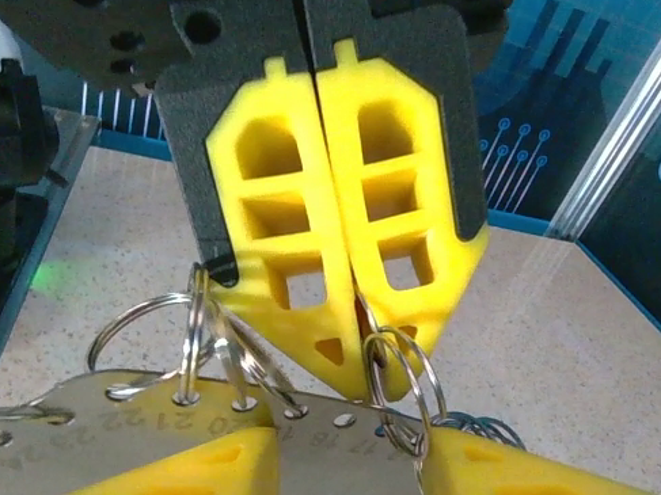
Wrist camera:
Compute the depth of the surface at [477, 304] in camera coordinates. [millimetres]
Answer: About 579 mm.
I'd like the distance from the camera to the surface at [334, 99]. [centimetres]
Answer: Roughly 9.0 cm from the viewpoint.
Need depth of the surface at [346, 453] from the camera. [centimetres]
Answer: Maybe 10.2 cm.
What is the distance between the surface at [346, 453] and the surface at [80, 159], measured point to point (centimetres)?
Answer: roughly 55.7 cm
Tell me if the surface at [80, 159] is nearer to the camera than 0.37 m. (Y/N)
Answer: N
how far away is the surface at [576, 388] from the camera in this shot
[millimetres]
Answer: Its depth is about 506 mm.
